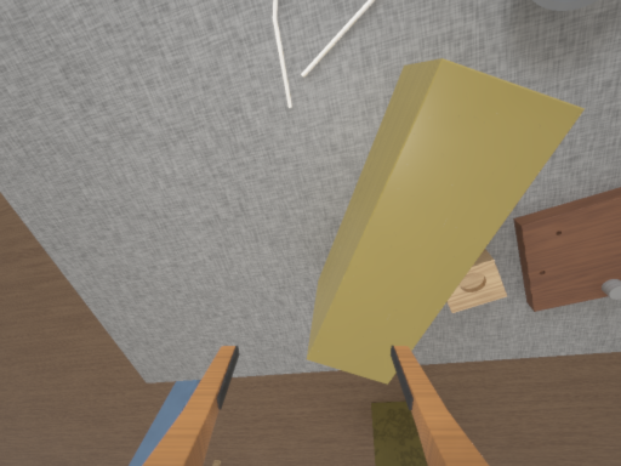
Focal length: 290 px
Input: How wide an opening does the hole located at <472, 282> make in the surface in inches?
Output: 1.1
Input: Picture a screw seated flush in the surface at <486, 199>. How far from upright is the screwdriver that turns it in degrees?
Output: 0
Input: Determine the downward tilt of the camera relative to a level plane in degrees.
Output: 61
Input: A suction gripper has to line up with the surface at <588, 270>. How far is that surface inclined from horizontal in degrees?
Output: 0
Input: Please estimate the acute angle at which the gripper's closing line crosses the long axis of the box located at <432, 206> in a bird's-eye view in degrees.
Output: 73
